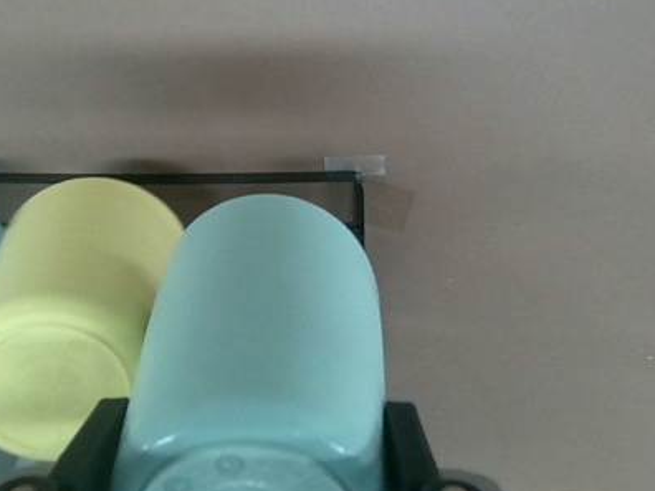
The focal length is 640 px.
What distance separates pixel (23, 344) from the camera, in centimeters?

~17.6 cm

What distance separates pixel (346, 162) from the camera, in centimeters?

~32.1 cm

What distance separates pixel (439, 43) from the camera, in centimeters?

~29.8 cm

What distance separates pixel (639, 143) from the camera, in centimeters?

~31.5 cm

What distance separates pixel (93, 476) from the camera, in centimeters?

~12.9 cm

